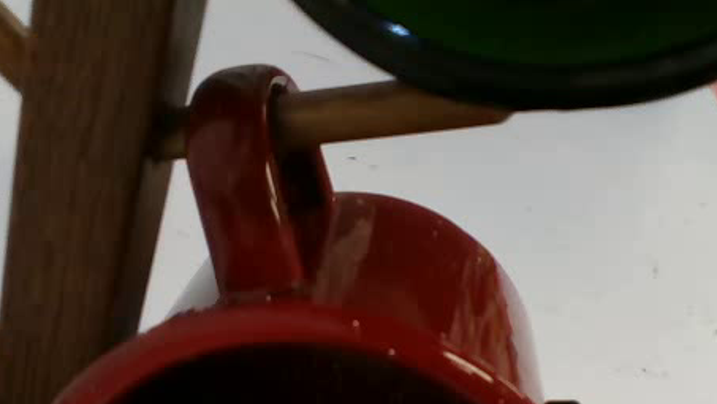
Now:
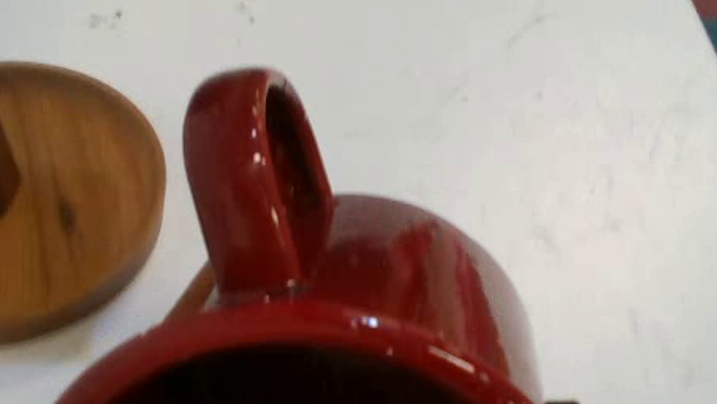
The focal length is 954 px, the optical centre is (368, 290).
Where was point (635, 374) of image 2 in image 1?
out of view
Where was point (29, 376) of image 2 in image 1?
out of view
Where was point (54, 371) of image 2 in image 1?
out of view
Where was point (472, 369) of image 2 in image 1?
moved
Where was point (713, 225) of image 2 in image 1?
out of view
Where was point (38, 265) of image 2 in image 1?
out of view
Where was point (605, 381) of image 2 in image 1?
out of view
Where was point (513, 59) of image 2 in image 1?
out of view
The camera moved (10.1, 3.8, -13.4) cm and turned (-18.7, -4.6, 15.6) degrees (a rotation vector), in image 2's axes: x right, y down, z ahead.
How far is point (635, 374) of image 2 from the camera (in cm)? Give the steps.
In image 1: out of view, so can't triangulate
Estimated depth ≈ 36.9 cm
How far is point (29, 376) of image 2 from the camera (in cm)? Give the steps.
In image 1: out of view, so can't triangulate
Estimated depth ≈ 35.8 cm
